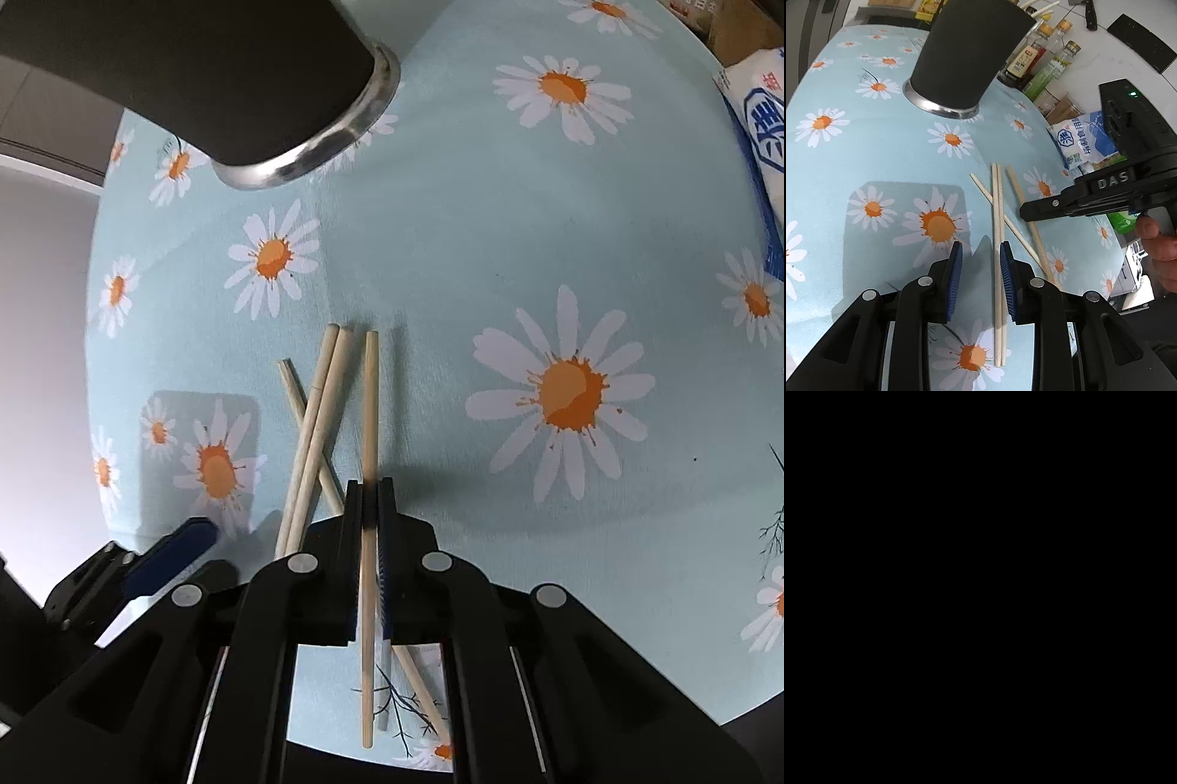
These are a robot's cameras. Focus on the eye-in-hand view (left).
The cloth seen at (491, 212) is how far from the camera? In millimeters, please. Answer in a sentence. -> The cloth seen at (491, 212) lies at roughly 120 mm from the camera.
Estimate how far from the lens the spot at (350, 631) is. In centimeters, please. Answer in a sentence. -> The camera sees the spot at (350, 631) at a depth of 6.3 cm.
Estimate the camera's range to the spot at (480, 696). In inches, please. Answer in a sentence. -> From where the picture was taken, the spot at (480, 696) is about 1.6 in away.
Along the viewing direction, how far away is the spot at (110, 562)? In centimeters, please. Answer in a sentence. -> The spot at (110, 562) appears at a camera distance of 13.4 cm.
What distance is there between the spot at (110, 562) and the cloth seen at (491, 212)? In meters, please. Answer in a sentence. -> Measured point to point, the spot at (110, 562) and the cloth seen at (491, 212) are 0.236 m apart.
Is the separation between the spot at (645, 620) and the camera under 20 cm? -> Yes.
